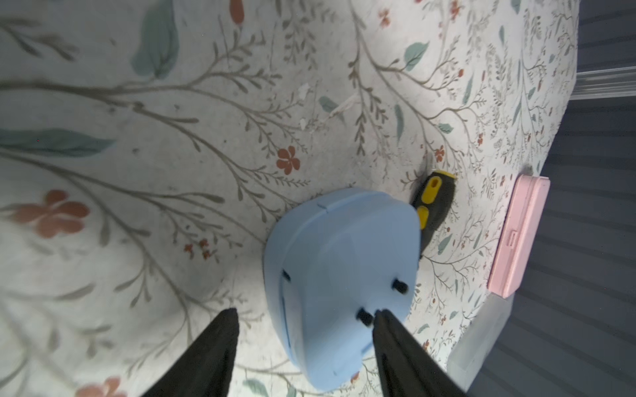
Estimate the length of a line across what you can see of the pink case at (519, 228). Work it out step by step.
Actual size: about 20.0 cm
Edge pixels: (501, 296), (534, 176)
Size in pixels = sqrt((534 - 501)^2 + (296 - 176)^2) = 124 px
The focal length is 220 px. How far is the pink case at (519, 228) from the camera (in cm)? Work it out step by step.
Depth = focal length * actual size / size in pixels = 220 * 20.0 / 124 = 35.5 cm
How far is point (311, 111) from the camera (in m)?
0.12
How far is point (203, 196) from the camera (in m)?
0.10
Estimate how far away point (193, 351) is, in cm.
6.9
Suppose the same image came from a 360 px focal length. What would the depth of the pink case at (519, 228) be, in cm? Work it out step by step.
Depth = focal length * actual size / size in pixels = 360 * 20.0 / 124 = 58.1 cm
